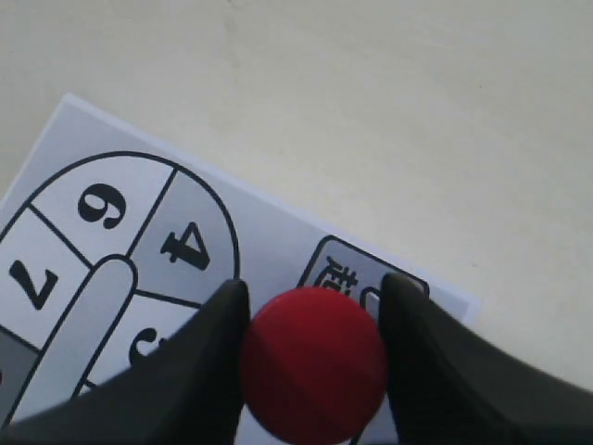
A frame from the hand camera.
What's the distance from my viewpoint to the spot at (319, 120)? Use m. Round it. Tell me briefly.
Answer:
Around 0.21 m.
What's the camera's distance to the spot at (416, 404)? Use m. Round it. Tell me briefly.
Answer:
0.09 m.
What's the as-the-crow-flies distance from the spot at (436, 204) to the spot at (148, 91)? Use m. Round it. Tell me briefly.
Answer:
Roughly 0.14 m in a straight line.
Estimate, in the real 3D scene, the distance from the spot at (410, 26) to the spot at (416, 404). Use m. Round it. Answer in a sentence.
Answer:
I'd say 0.17 m.
